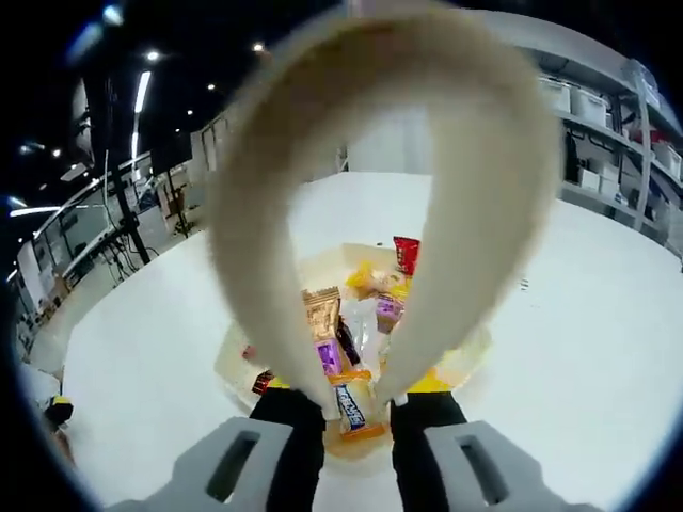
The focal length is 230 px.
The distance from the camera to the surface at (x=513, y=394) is 119 mm.
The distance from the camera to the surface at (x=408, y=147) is 2194 mm.
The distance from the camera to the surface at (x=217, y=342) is 196 mm.
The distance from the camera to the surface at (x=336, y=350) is 136 mm.
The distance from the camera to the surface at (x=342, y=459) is 103 mm.
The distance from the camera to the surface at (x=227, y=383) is 154 mm.
